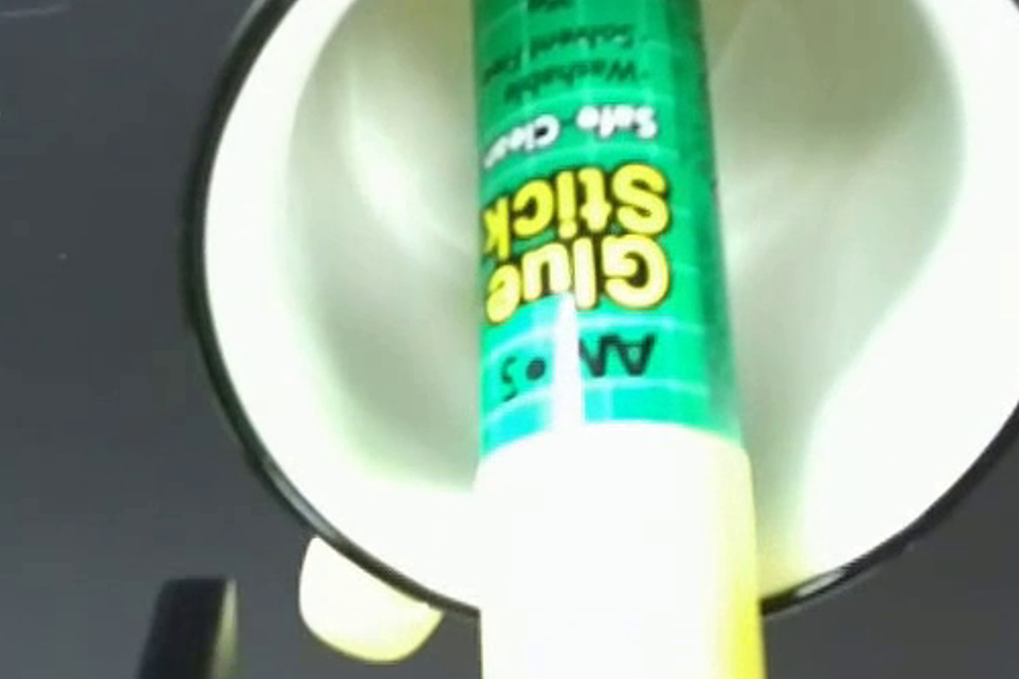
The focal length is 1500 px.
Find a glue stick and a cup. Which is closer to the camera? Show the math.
Glue stick: at (616, 498), depth ≈ 16.0 cm
Cup: at (895, 100), depth ≈ 18.4 cm
Compare the depths: 16.0 < 18.4
Closer to the camera: glue stick
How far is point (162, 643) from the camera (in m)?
0.140
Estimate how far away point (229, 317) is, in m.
0.167
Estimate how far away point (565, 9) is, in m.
0.177
